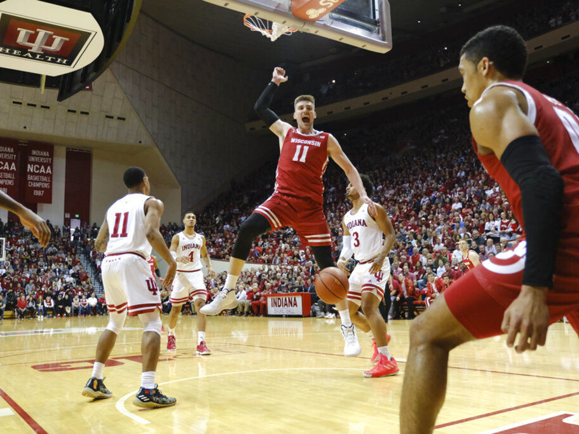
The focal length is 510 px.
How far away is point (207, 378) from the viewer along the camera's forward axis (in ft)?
18.8

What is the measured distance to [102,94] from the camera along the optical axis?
26.8m

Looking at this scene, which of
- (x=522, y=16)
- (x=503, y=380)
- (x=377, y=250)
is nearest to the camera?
(x=503, y=380)

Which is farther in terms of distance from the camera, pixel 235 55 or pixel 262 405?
pixel 235 55

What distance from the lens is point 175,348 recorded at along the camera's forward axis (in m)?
8.48

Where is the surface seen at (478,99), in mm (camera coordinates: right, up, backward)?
(747, 464, -2015)

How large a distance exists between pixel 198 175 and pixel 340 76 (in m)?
10.5

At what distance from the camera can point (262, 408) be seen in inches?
164

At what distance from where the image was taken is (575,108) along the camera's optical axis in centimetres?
2031

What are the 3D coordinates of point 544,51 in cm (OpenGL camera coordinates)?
(1132, 735, -2257)

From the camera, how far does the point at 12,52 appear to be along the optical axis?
588 inches

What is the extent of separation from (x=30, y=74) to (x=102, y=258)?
1013cm

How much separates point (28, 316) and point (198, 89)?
53.0 feet

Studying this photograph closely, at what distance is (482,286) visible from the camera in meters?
1.83

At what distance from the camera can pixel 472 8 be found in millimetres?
25857

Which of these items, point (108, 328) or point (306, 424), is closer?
point (306, 424)

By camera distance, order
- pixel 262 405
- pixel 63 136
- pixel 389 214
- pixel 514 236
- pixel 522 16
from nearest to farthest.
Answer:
pixel 262 405 < pixel 514 236 < pixel 389 214 < pixel 522 16 < pixel 63 136

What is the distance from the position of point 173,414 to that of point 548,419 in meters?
2.76

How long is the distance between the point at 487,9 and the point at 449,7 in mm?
1931

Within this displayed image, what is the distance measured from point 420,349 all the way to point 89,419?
304 centimetres

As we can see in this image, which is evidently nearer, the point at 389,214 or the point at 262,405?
the point at 262,405

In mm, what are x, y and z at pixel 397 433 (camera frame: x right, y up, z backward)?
(694, -1391, -3290)

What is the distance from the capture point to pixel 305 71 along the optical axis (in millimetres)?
32986
